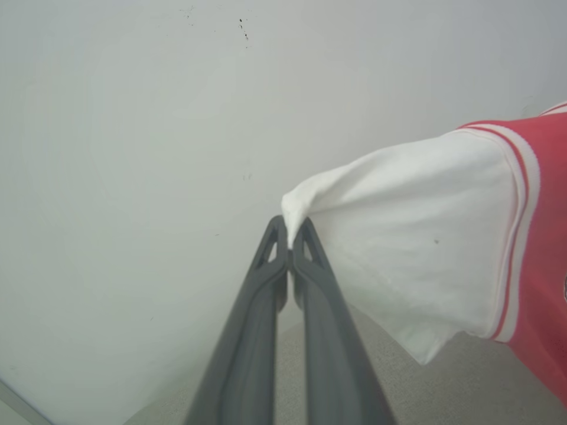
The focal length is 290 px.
Looking at this photo, would you say point x=564, y=36 is nearer to the camera than point x=77, y=213? Write 1 for yes and 0 for no.
0

Judging from the image, how far is point x=321, y=132 from point x=161, y=132?
approx. 30.1 cm

Depth estimate for point x=321, y=132, please.
approx. 58.2 cm

How far is point x=169, y=225 from me, looking through this camera?
approx. 58.2 cm

Taking depth into account, what's the distance between point x=398, y=68 and point x=564, y=36?
approx. 48.2 cm

Depth reading at point x=398, y=68?
approx. 57.1 cm

